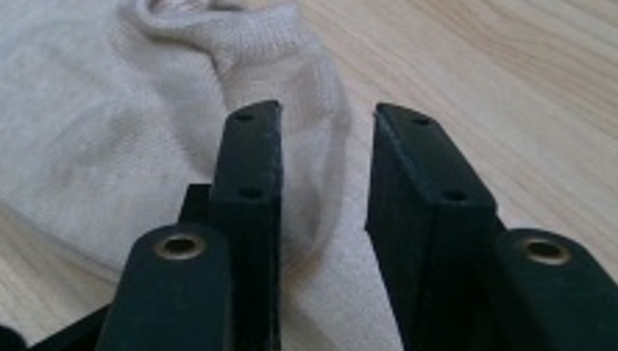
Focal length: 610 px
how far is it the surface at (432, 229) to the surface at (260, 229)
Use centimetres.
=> 2.0 centimetres
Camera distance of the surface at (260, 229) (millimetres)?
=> 73 millimetres
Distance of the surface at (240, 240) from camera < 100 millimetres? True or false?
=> True
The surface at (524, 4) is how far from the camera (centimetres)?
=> 18.4 centimetres
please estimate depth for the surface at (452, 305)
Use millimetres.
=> 73 millimetres
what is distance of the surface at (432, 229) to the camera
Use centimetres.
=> 7.1 centimetres
